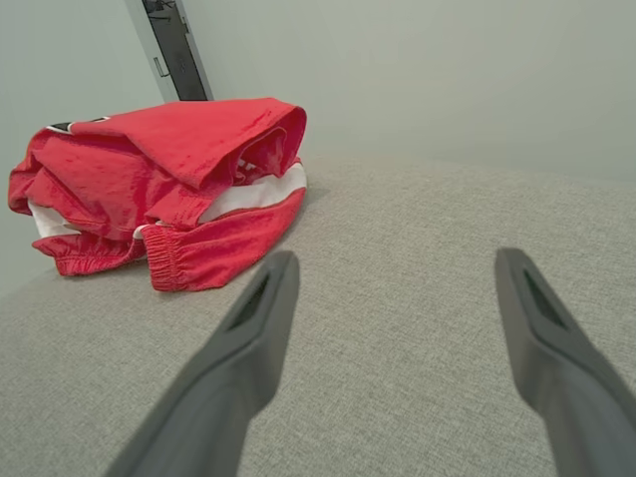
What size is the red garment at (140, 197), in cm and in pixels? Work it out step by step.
Physical span ≈ 26.4 cm
Opposite edges: (8, 204), (304, 190)
Span in pixels = √((304 - 8)² + (204 - 190)²) = 296 px
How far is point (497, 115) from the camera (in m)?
0.75
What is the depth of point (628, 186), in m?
0.39
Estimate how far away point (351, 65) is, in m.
0.87
